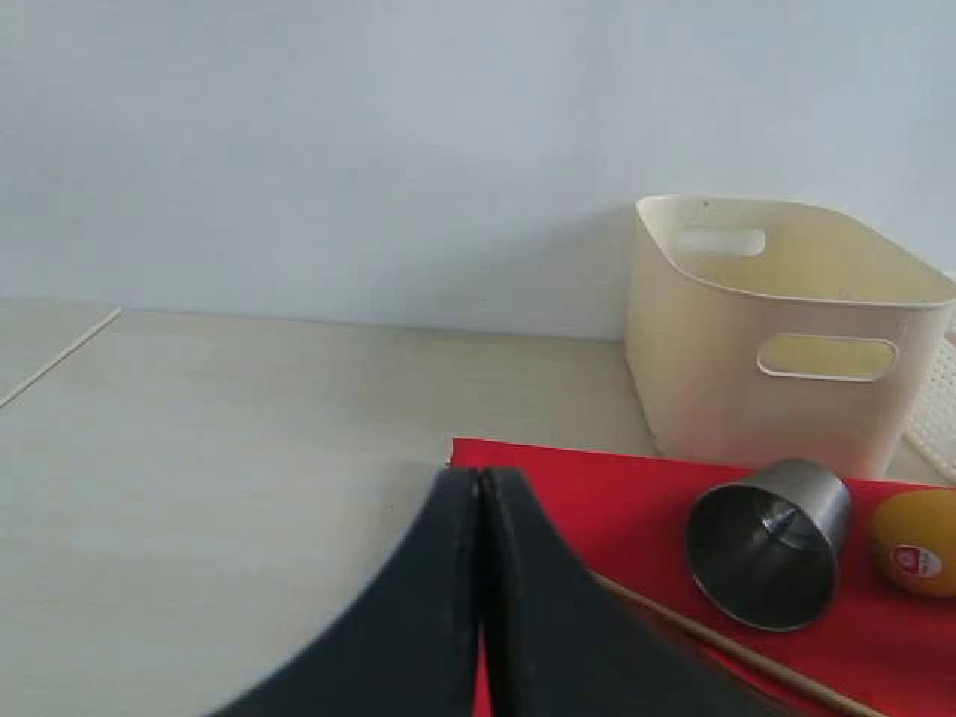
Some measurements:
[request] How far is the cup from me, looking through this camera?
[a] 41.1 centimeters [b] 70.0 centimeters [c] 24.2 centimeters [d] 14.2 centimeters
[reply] [a]
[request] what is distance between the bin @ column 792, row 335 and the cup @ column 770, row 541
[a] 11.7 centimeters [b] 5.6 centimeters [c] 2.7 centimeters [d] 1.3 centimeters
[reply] [a]
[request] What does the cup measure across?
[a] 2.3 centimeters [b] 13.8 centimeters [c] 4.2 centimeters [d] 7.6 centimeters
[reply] [d]
